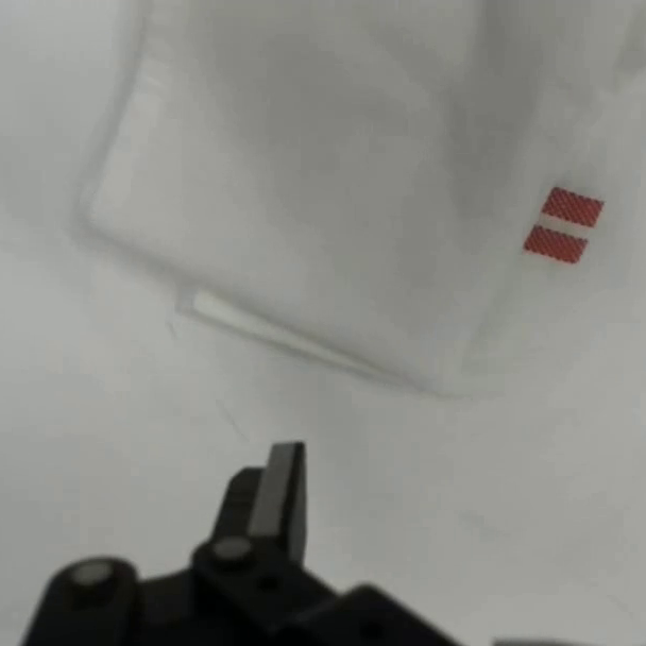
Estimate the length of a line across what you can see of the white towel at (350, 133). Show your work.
Physical size ≈ 14.9 cm
Endpoints: (140, 63), (547, 199)
Apparent size = √((547 - 140)² + (199 - 63)²) = 429 px
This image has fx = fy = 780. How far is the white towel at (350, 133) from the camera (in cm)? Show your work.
Depth = focal length × physical size / apparent size = 780 × 14.9 / 429 = 27.1 cm
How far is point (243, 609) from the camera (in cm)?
10.2
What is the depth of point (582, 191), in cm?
28.7
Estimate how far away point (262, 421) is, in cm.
32.4
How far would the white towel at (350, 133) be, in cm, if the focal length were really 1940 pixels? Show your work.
Depth = focal length × physical size / apparent size = 1940 × 14.9 / 429 = 67.4 cm
